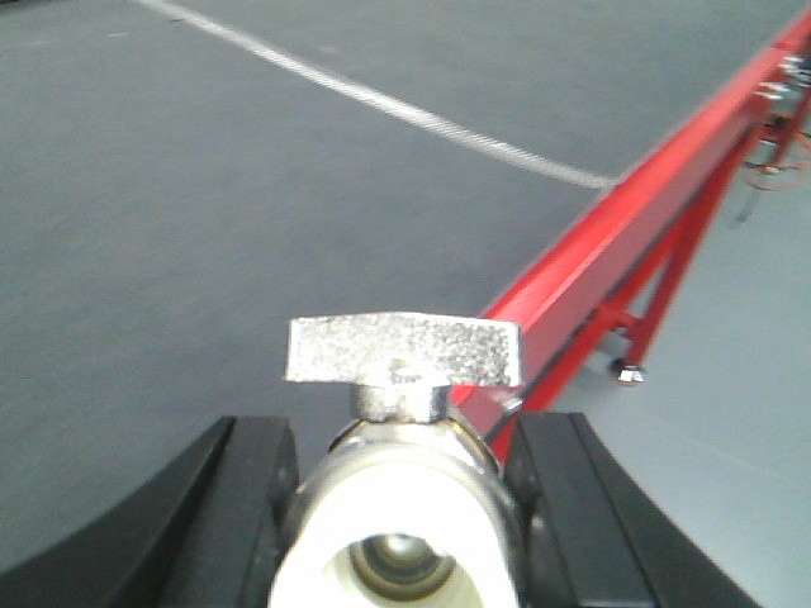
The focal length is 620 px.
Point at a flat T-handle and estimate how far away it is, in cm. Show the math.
Position in the image: (403, 351)
Edges: (288, 366), (521, 366)
Apparent size = 521 − 288 = 233 px
Physical size ≈ 4.5 cm
Distance from the camera = focal length × physical size / apparent size = 620 × 4.5 / 233 = 12.0 cm
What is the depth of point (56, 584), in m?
0.07
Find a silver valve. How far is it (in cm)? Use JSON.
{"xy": [403, 508], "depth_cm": 9.2}
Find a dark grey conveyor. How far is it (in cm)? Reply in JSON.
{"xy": [191, 190], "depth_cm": 60.5}
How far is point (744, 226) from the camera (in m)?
2.59
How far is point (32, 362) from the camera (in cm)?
42.5
